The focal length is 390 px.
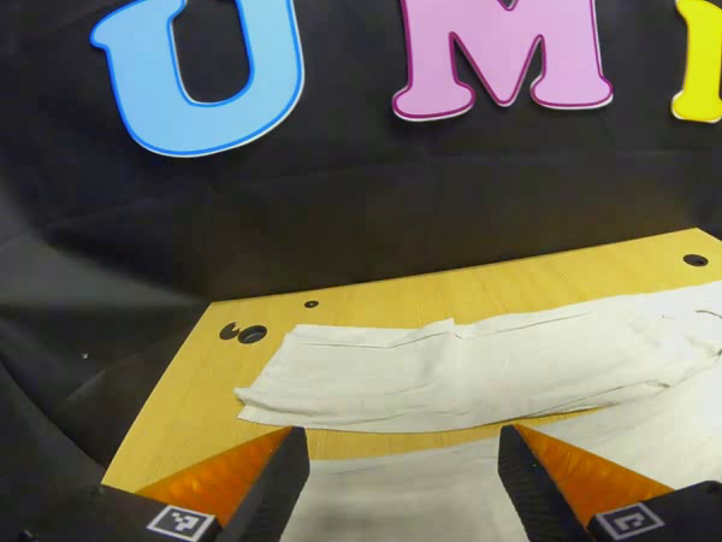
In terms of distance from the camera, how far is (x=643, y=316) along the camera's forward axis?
45.6cm

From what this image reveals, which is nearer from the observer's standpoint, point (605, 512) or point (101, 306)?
point (605, 512)

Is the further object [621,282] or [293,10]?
[621,282]

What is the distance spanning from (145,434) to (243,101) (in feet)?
1.768

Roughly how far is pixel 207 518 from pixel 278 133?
0.528 metres

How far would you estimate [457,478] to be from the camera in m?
0.324

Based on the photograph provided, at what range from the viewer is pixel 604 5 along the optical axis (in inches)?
13.61

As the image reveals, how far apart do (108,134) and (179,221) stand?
0.708 ft

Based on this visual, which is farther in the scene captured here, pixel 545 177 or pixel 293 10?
pixel 545 177

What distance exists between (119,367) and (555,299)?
2.948ft

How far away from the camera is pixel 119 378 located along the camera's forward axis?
711 millimetres

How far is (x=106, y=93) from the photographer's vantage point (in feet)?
1.451

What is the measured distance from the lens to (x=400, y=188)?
580mm

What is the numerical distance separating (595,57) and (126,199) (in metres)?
0.793

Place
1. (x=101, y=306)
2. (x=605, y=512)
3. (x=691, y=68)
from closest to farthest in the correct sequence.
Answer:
(x=605, y=512) < (x=691, y=68) < (x=101, y=306)

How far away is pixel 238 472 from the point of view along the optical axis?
0.113 meters

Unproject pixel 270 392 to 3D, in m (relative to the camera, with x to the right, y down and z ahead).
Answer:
(-0.124, 0.183, 0.484)

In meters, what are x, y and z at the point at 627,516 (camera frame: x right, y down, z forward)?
(0.062, 0.070, 0.059)

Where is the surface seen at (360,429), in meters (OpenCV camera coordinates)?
(-0.005, 0.210, 0.416)

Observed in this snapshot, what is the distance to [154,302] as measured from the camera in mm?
756

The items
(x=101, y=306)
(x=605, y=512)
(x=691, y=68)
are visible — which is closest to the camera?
(x=605, y=512)

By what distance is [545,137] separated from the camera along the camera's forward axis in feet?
1.656

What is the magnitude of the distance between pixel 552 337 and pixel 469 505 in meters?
0.292
